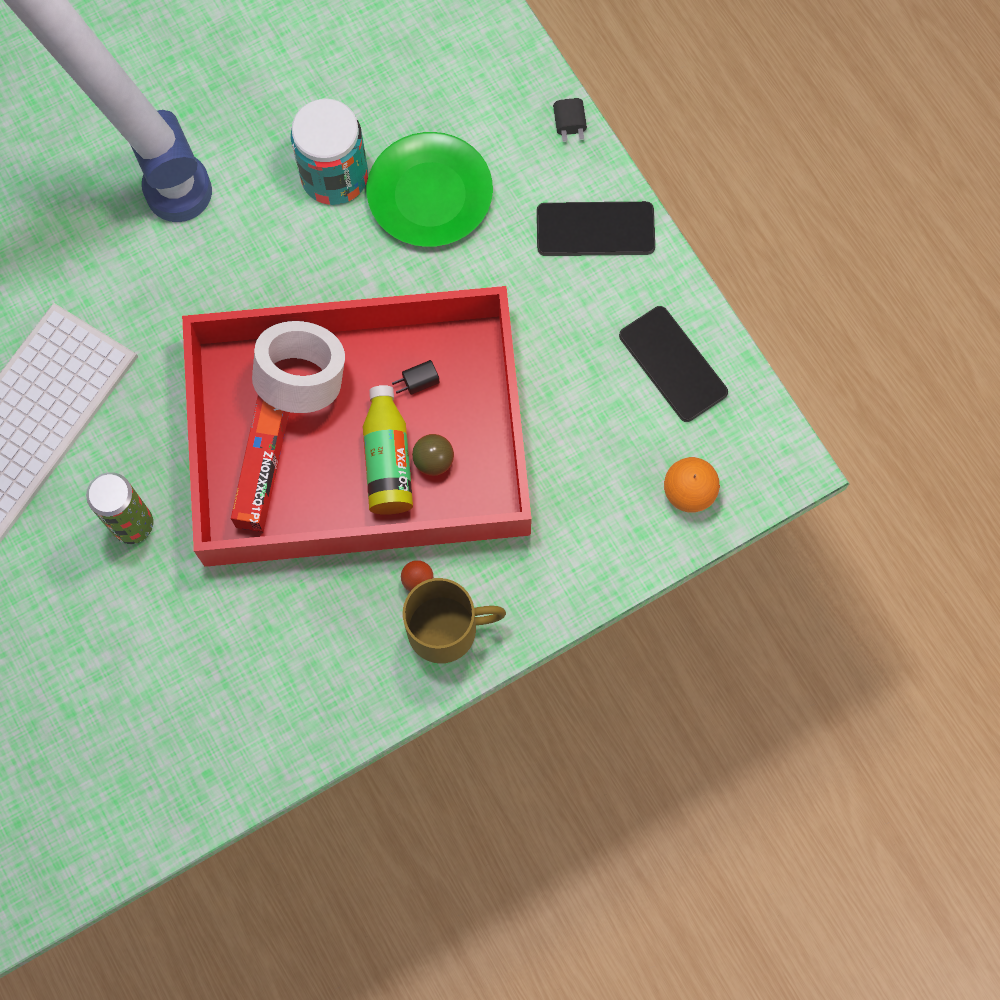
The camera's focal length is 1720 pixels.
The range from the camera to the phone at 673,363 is 2.16 metres.
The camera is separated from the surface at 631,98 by 3.01 metres.
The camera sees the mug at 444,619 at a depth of 2.07 metres.
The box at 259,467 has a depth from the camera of 2.08 metres.
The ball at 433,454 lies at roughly 2.08 metres from the camera.
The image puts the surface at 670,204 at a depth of 2.96 metres.
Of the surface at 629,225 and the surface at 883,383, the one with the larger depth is the surface at 883,383.
